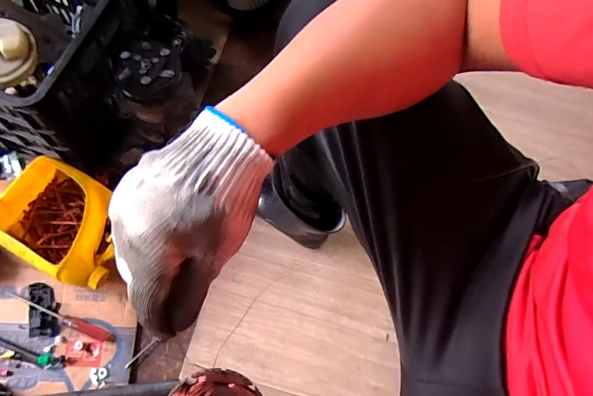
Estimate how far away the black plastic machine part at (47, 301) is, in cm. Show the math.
Edge pixels: (42, 282), (44, 337)
Real span across the line of sight: about 10.0 cm
Span in the image = sqrt((44 - 42)^2 + (337 - 282)^2) = 55 px
Focal length: about 380 px
Depth = focal length * real span / span in the image = 380 * 10.0 / 55 = 69.1 cm
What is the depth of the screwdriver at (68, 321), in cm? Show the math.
Edge pixels: (12, 295), (115, 338)
Real span across the line of sight: about 20.4 cm
Span in the image = sqrt((115 - 12)^2 + (338 - 295)^2) = 112 px
Depth = focal length * real span / span in the image = 380 * 20.4 / 112 = 69.2 cm
